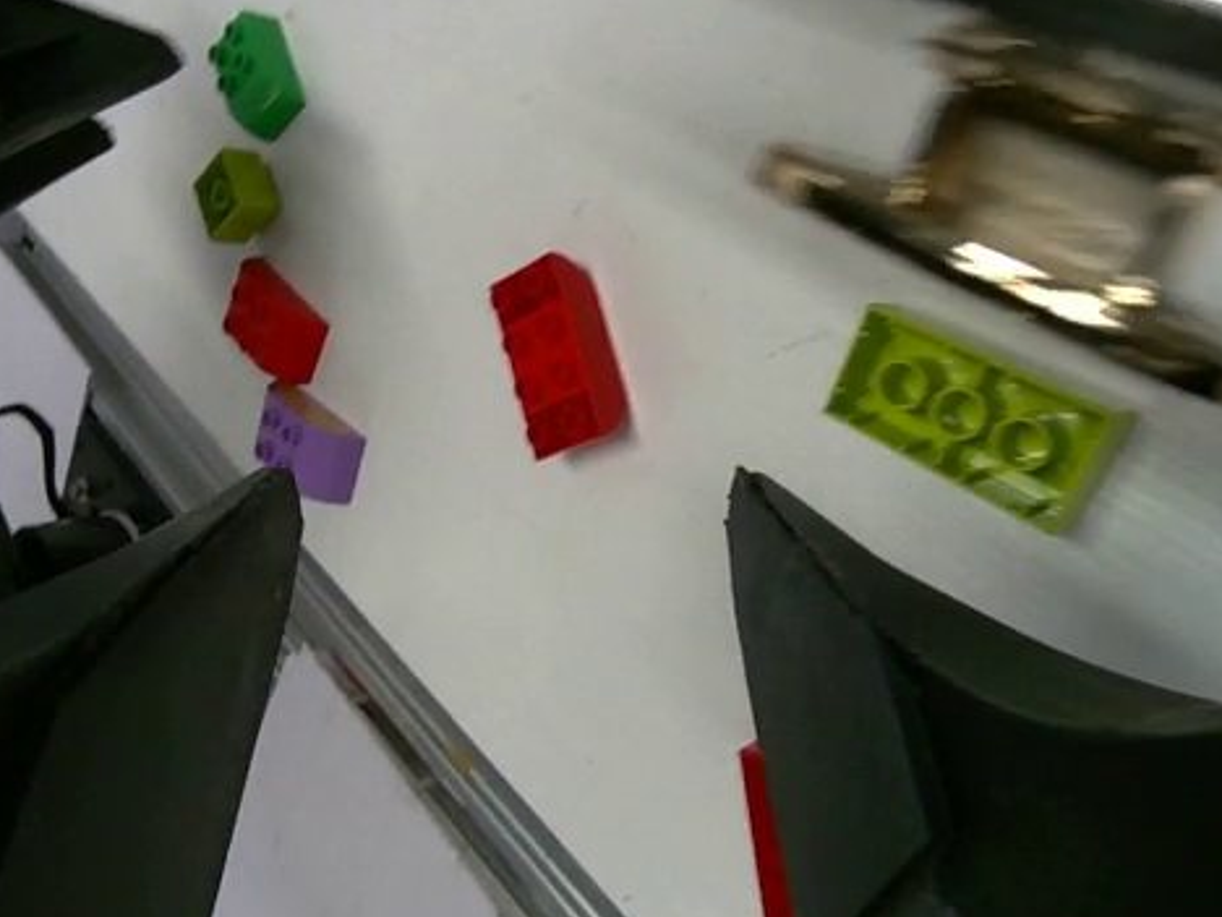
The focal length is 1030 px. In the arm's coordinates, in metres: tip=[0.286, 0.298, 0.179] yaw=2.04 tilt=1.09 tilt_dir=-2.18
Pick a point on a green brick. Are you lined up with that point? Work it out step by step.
Green brick: pixel (1001, 429)
Going straight down, the gripper lands at: (922, 451)
Error right in the picture ≈ 0.020 m
Error up in the picture ≈ 0.007 m
Picture right, in the arm's axes = (cos(yaw), sin(yaw)) = (cos(2.04), sin(2.04)) = (-0.452, 0.892)
Picture up, in the arm's axes = (-sin(yaw), cos(yaw)) = (-0.892, -0.452)
Move = error right × picture right + error up × picture up = 0.020 × (-0.452, 0.892) + 0.007 × (-0.892, -0.452) = (-0.015, 0.015) m
Target = tip + move = (0.286, 0.298) + (-0.015, 0.015) = (0.271, 0.313) m
Length of the move = √((-0.015)² + 0.015²) = 0.021 m
Lined up (within 0.02 m)? 0.021 ≥ 0.02, so no
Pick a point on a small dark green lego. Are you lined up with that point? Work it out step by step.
Small dark green lego: pixel (251, 61)
Going straight down, the gripper lands at: (922, 451)
Error right in the picture ≈ -0.297 m
Error up in the picture ≈ 0.157 m
Picture right, in the arm's axes = (cos(yaw), sin(yaw)) = (cos(2.04), sin(2.04)) = (-0.452, 0.892)
Picture up, in the arm's axes = (-sin(yaw), cos(yaw)) = (-0.892, -0.452)
Move = error right × picture right + error up × picture up = -0.297 × (-0.452, 0.892) + 0.157 × (-0.892, -0.452) = (-0.006, -0.336) m
Target = tip + move = (0.286, 0.298) + (-0.006, -0.336) = (0.280, -0.038) m
Length of the move = √((-0.006)² + (-0.336)²) = 0.336 m
Lined up (within 0.02 m)? 0.336 ≥ 0.02, so no
